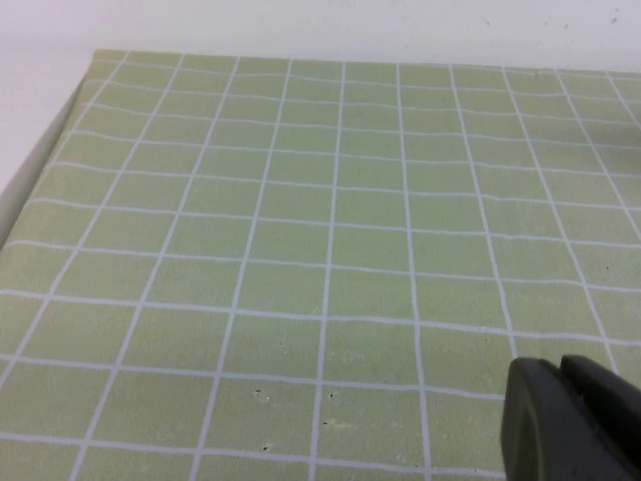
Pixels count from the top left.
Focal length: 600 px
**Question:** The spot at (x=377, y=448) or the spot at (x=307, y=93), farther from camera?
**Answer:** spot at (x=307, y=93)

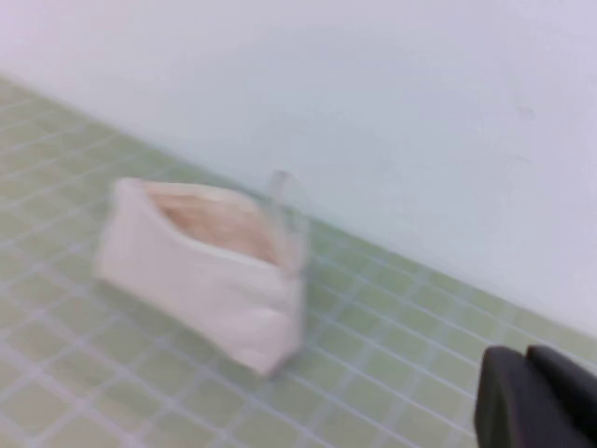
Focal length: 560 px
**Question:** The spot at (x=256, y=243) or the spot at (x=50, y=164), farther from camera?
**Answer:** spot at (x=50, y=164)

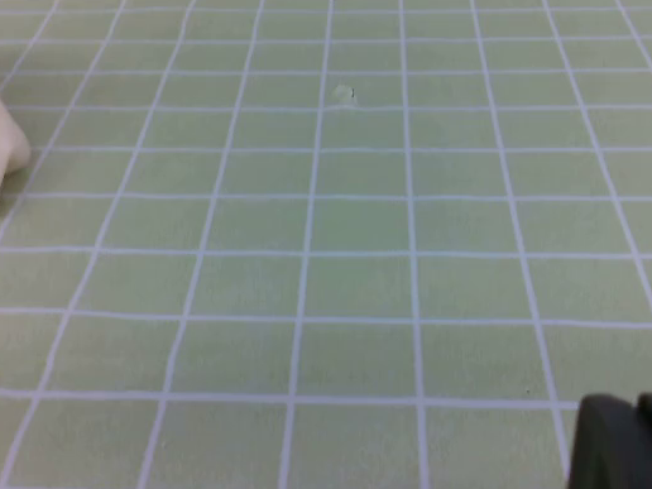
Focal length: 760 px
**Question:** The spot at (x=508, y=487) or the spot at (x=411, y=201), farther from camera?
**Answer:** spot at (x=411, y=201)

